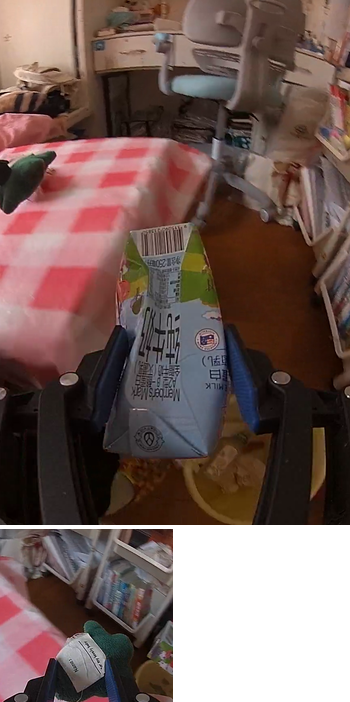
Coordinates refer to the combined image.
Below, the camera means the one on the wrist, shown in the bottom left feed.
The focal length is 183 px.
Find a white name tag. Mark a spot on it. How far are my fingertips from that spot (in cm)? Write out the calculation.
Where the fingertips would meet: at (78, 665), depth ≈ 13.1 cm
White name tag: at (82, 663), depth ≈ 11.4 cm
Forward = object depth - fingertip depth = 11.4 - 13.1 = -1.7 cm
Right of the fingertips ≈ 0.2 cm
Down from the fingertips ≈ -0.5 cm
Distance = √(forward² + right² + down²) = √((-1.7)² + 0.2² + (-0.5)²) = 1.8 cm
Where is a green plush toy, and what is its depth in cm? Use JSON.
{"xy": [117, 649], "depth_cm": 12.5}
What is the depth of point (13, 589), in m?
0.326
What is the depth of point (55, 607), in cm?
94.6
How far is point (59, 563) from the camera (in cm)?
88.5
